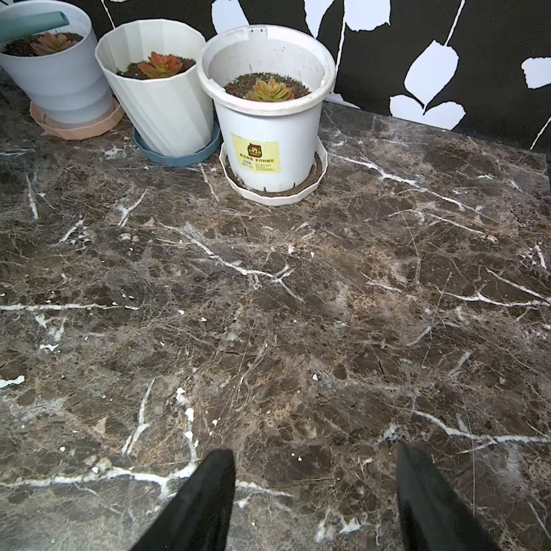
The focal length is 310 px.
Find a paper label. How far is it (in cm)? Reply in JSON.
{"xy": [255, 154], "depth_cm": 40.7}
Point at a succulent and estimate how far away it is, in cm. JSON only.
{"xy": [271, 90], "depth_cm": 39.6}
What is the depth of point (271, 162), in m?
0.418
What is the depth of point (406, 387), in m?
0.359
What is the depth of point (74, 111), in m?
0.457
